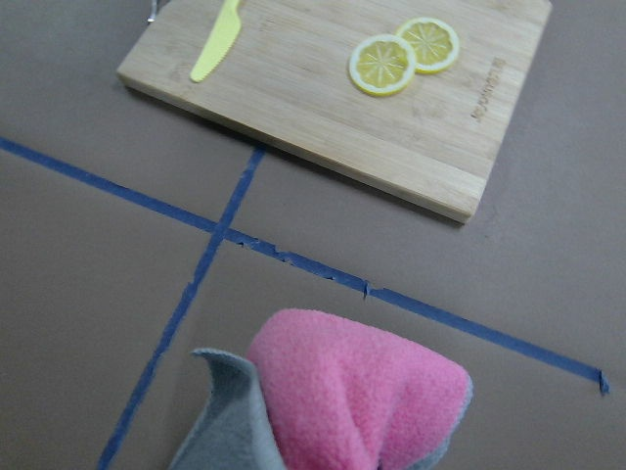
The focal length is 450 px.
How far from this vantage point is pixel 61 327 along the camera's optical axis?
34.1 centimetres

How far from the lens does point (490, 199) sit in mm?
373

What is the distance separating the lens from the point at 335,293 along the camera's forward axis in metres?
0.348

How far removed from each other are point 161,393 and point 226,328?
0.063m

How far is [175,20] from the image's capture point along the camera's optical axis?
0.415m

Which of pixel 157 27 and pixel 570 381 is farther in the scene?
pixel 157 27

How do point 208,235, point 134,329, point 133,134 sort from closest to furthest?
point 134,329, point 208,235, point 133,134

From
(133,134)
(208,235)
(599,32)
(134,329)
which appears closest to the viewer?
(134,329)

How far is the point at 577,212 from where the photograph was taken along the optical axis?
36.9 cm

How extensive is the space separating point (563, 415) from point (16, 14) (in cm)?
59.2

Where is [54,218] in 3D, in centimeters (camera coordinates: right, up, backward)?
(-21.2, 1.2, -36.8)

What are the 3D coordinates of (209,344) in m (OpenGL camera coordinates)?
(-0.078, -0.082, -0.337)

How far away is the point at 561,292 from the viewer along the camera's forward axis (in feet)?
1.143

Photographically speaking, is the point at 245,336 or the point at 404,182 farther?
the point at 404,182

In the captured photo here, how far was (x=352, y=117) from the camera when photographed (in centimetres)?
38.1

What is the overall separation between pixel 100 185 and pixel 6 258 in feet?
0.298

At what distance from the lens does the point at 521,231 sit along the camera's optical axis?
14.32 inches

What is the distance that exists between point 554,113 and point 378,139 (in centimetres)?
16.3

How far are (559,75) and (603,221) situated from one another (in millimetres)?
142

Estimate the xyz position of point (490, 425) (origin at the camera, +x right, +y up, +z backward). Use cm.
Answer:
(12.4, -13.5, -31.9)

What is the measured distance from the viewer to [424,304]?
34.6 centimetres

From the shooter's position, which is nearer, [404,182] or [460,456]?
[460,456]

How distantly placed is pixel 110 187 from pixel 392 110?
0.246m
